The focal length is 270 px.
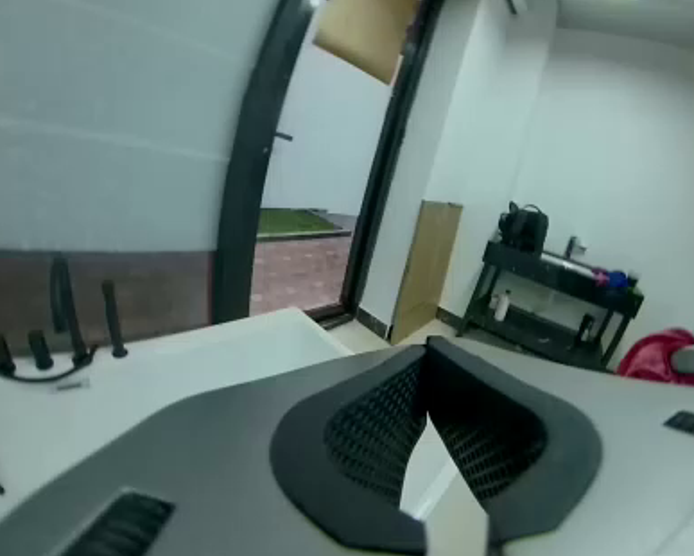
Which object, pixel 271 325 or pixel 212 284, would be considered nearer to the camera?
pixel 271 325

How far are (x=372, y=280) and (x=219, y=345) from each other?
1.130 meters

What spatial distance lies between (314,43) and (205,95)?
51.5 cm

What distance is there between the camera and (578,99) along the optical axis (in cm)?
112.3

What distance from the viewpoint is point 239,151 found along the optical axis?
980 mm

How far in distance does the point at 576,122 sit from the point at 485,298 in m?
1.427

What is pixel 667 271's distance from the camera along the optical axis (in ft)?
3.275

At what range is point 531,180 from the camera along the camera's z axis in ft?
4.926

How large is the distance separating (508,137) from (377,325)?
1575mm

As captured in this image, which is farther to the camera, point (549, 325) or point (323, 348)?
point (549, 325)

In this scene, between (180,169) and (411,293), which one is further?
(411,293)

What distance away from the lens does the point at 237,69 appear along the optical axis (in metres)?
0.809

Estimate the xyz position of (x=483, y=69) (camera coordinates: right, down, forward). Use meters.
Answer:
(0.805, -1.307, 1.215)

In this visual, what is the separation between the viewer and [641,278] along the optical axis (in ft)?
3.720

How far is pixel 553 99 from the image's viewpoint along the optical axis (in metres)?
1.239

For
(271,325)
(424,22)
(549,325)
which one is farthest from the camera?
(549,325)

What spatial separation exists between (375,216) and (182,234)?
102.6cm

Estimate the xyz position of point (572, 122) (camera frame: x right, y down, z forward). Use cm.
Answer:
(150.2, -101.2, 120.0)

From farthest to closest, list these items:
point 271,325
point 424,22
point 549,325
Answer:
point 549,325 > point 424,22 > point 271,325

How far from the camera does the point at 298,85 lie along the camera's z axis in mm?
985

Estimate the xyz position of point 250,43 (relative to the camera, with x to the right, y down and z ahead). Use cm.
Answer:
(-41.6, -81.8, 77.7)

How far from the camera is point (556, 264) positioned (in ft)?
3.996

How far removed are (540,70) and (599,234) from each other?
4.083 ft
